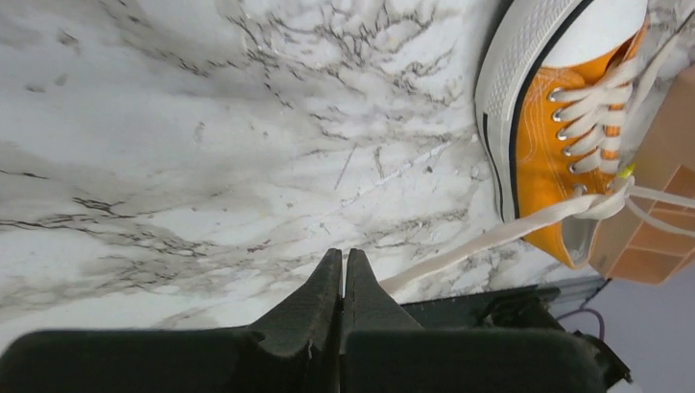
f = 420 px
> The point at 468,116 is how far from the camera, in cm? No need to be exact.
Roughly 25 centimetres
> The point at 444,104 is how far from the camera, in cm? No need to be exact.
Roughly 24 centimetres
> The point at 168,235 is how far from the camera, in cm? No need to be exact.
Roughly 21 centimetres
